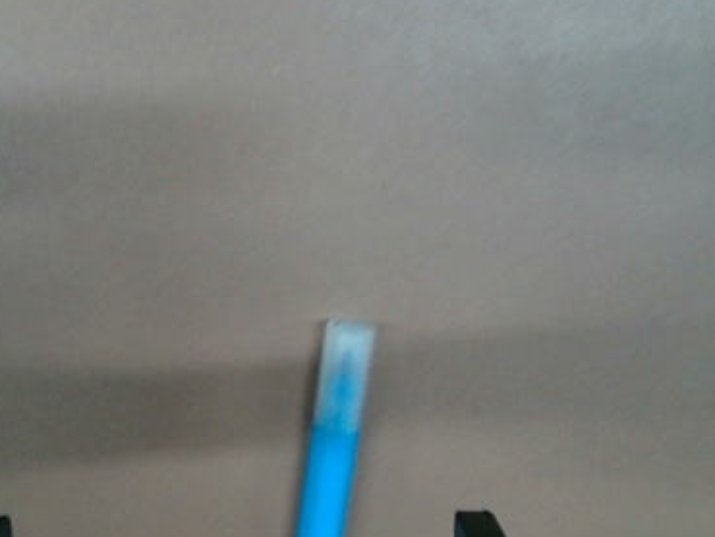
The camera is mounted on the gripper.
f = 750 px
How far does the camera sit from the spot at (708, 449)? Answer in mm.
273 mm
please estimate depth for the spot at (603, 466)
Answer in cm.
27.0 cm
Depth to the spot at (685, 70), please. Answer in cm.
23.9 cm
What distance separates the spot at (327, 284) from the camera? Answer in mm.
242 mm
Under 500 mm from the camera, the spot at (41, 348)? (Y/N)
Y
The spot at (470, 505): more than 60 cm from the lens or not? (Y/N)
N
